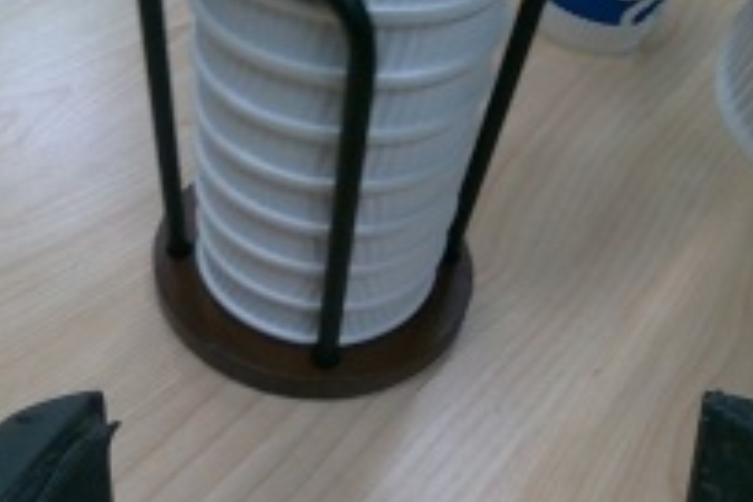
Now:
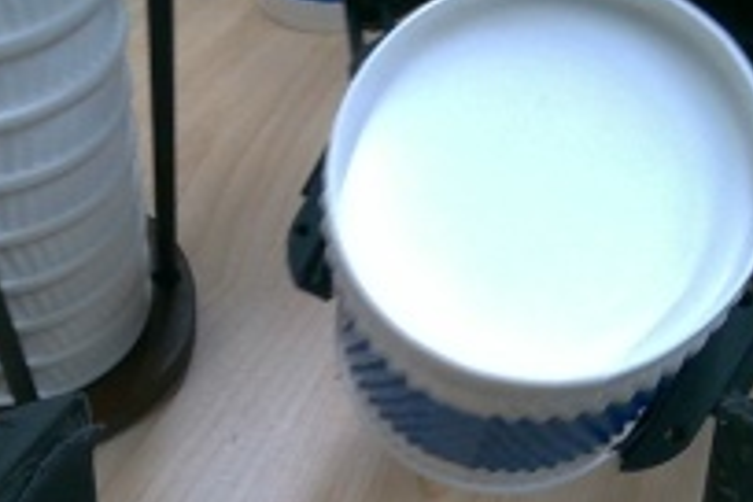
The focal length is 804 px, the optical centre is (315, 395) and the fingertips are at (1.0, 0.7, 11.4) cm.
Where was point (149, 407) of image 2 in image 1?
[420, 369]
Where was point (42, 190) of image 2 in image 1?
[413, 146]
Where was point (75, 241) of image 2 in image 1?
[414, 201]
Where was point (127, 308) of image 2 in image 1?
[425, 272]
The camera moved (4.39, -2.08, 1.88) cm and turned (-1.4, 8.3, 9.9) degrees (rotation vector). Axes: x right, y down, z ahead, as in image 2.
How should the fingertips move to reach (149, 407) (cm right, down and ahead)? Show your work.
Match in image 1: (420, 369)
Lens distortion: small
With the camera's turn undone = (420, 369) rotated by (1.4, -8.3, -9.9) degrees = (296, 342)
Disparity in x = 296 - 149 = 147 px
Pixels from centre = 296 - 315 = -19 px
Depth = (focal length * move right - pixels from centre * move ahead) / disparity = (804 * 4.39 - (-19) * 1.88) / 147 = (3529.56 - (-35.72)) / 147 = 3565.28 / 147 = 24.3 cm
Right of the camera = (x - centre x) * depth / focal length = (149 - 315) * 24.3 / 804 = -5.0 cm
Down from the camera = (y - centre y) * depth / focal length = (407 - 395) * 24.3 / 804 = 0.4 cm
Offset = (right, down, depth) - fingertips = (-5.0, 0.4, 24.3) - (1.0, 0.7, 11.4) = (-6.0, -0.3, 12.9) cm
Between the fingers? no
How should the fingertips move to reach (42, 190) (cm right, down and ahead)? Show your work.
Match in image 1: (413, 146)
Lens distortion: small
With the camera's turn undone = (413, 146) rotated by (1.4, -8.3, -9.9) degrees = (251, 122)
Disparity in x = 251 - 42 = 209 px
Pixels from centre = 251 - 315 = -64 px
Depth = (focal length * move right - pixels from centre * move ahead) / disparity = (804 * 4.39 - (-64) * 1.88) / 209 = (3529.56 - (-120.32)) / 209 = 3649.88 / 209 = 17.5 cm
Right of the camera = (x - centre x) * depth / focal length = (42 - 315) * 17.5 / 804 = -5.9 cm
Down from the camera = (y - centre y) * depth / focal length = (190 - 395) * 17.5 / 804 = -4.5 cm
Offset = (right, down, depth) - fingertips = (-5.9, -4.5, 17.5) - (1.0, 0.7, 11.4) = (-6.9, -5.2, 6.1) cm
Between the fingers? no
